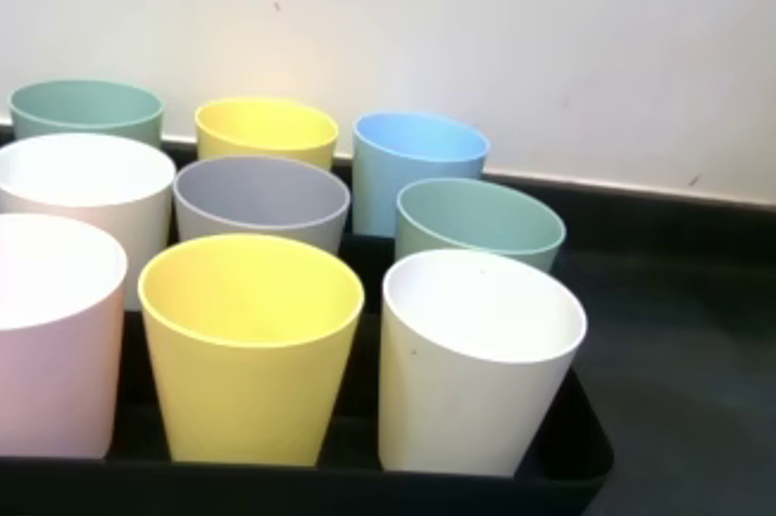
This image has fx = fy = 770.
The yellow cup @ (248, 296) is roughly 6.6 centimeters across.
